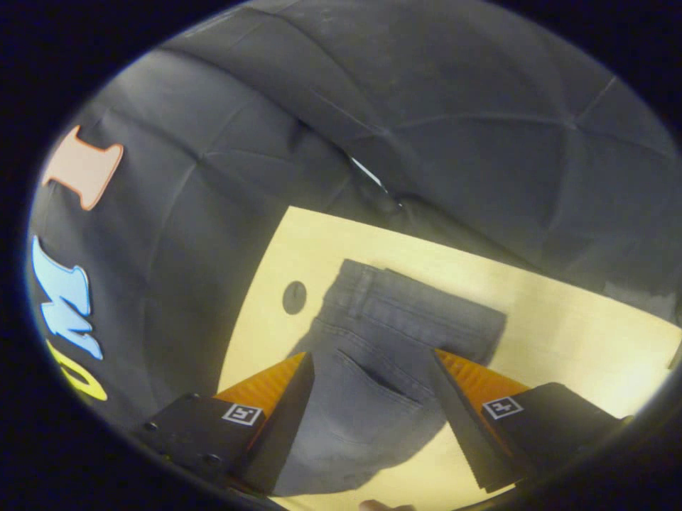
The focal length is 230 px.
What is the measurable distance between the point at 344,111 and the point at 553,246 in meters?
0.600

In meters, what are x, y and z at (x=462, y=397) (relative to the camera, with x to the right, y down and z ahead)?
(0.053, 0.070, 0.074)

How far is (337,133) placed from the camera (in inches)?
16.69

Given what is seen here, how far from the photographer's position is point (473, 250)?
0.663 meters

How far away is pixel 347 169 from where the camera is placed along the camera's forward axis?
55.9 cm

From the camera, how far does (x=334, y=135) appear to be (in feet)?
1.423

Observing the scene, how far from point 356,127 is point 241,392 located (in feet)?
1.522

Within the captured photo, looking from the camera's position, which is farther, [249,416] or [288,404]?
[288,404]

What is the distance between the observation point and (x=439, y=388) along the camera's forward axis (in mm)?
105

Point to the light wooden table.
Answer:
[552,333]

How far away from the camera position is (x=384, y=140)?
396mm

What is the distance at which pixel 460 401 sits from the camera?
2.87 inches

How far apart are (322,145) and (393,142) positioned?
0.174 meters

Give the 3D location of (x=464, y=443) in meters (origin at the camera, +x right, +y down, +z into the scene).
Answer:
(0.050, 0.089, 0.056)

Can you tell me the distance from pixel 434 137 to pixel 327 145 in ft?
0.832

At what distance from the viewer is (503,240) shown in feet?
1.733

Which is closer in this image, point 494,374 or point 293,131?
point 494,374

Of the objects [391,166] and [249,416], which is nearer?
[249,416]
